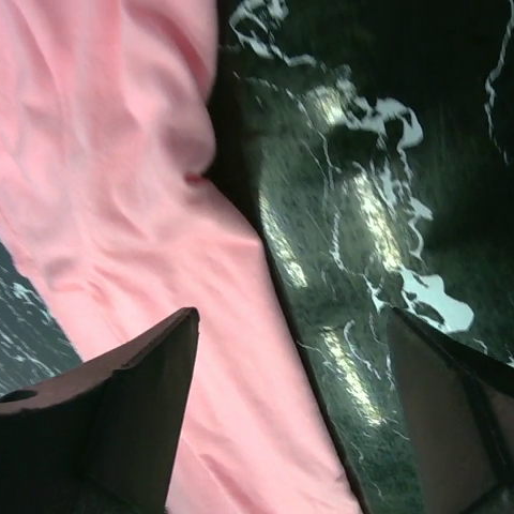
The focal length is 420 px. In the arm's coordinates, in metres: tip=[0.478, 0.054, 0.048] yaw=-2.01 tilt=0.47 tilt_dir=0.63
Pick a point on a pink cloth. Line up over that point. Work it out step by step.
Pink cloth: at (100, 182)
Going straight down, the gripper lands at: (329, 256)
Gap right in the image ≈ -0.100 m
Gap up in the image ≈ 0.024 m
Image right, in the arm's axes = (cos(yaw), sin(yaw)) = (cos(-2.01), sin(-2.01)) = (-0.425, -0.905)
Image up, in the arm's axes = (-sin(yaw), cos(yaw)) = (0.905, -0.425)
Move = gap right * image right + gap up * image up = -0.100 * (-0.425, -0.905) + 0.024 * (0.905, -0.425) = (0.064, 0.080) m
New position = tip + move = (0.478, 0.054) + (0.064, 0.080) = (0.542, 0.134) m
Distance to move = sqrt(0.064^2 + 0.080^2) = 0.102 m
Lined up before moving (within 0.02 m)? 0.102 >= 0.02, so no
